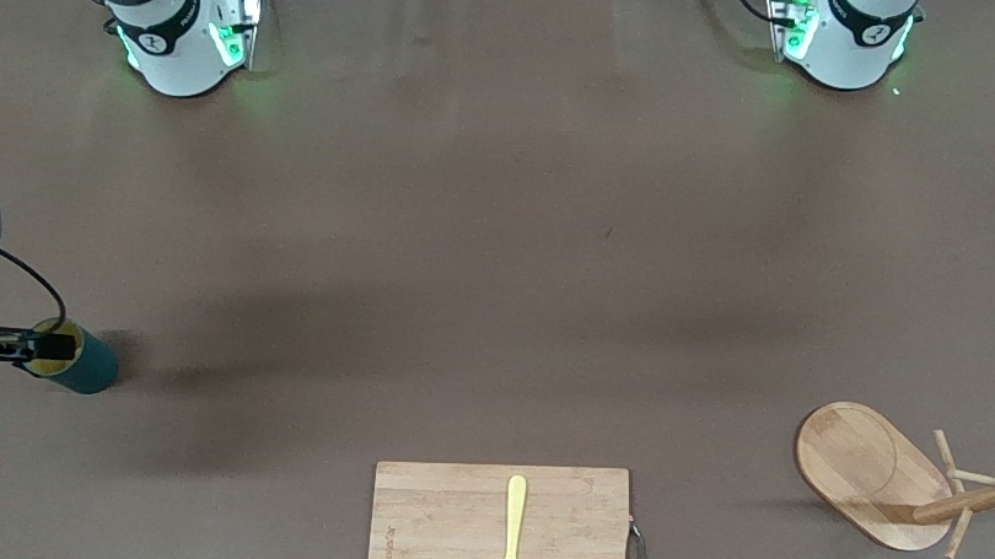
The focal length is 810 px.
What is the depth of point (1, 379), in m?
1.131
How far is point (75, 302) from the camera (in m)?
1.169
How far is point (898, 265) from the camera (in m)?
1.169
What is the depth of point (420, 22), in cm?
132.7
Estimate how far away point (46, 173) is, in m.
1.249
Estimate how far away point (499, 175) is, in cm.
123.1
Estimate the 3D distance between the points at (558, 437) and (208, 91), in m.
0.788
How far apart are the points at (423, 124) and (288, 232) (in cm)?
27.1
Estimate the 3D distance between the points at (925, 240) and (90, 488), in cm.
121.8
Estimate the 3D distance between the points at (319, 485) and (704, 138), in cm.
77.4
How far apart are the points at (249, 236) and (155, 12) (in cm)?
33.4
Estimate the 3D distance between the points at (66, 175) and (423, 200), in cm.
55.5
